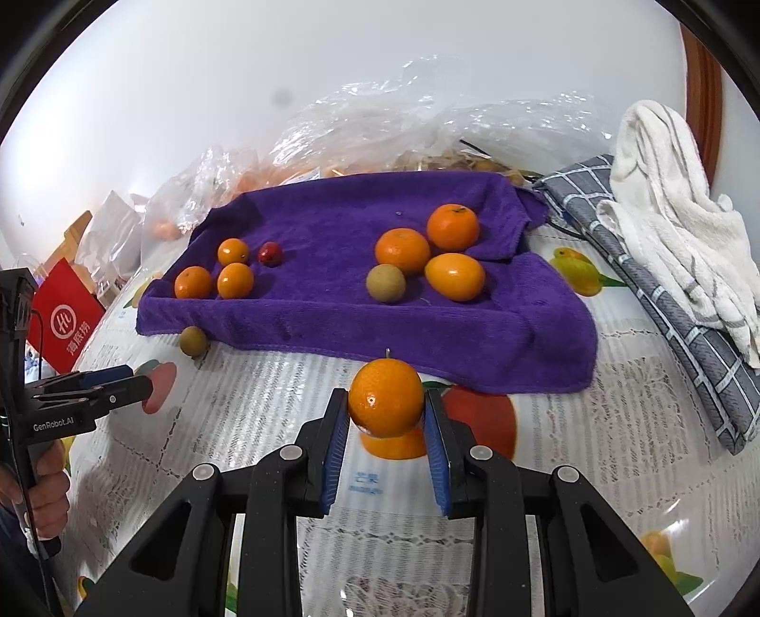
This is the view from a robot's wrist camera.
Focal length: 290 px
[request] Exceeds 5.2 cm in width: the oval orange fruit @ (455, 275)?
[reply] no
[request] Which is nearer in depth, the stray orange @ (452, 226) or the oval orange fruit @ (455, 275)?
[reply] oval orange fruit
